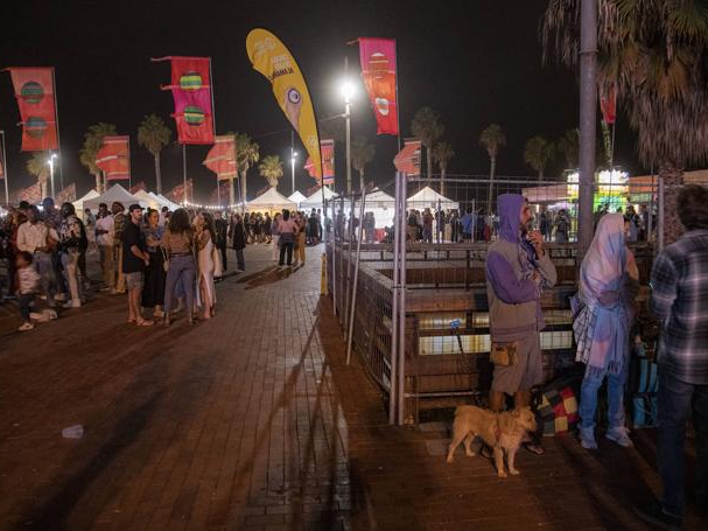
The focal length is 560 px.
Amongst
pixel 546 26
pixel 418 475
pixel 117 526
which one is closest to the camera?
pixel 117 526

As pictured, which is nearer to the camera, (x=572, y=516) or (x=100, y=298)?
(x=572, y=516)

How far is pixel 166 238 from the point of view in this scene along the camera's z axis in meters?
8.71

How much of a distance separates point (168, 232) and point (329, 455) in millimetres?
5498

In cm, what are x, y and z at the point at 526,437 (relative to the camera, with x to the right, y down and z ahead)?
(134, 133, 437)

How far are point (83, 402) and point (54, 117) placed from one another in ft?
54.5

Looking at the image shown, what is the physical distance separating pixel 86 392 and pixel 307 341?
10.4 ft

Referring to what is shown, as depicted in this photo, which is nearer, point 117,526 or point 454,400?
point 117,526

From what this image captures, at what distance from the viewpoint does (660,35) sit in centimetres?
1005

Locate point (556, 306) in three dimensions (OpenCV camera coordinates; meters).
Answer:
(1.84, 0.37, 5.11)

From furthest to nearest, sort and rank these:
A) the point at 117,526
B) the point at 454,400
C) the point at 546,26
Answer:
the point at 546,26, the point at 454,400, the point at 117,526

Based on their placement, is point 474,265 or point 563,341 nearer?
point 563,341

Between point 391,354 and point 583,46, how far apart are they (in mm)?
4335

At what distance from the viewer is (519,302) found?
403cm

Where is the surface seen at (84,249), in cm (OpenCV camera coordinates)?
(-562, -34, 1157)

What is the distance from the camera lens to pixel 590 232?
647cm

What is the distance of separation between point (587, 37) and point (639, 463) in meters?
4.70

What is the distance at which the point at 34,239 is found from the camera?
955 cm

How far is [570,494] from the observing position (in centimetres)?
374

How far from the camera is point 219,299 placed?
1207 centimetres

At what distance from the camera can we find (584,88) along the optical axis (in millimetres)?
6441

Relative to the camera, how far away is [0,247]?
36.1 ft

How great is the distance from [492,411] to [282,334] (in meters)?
4.83
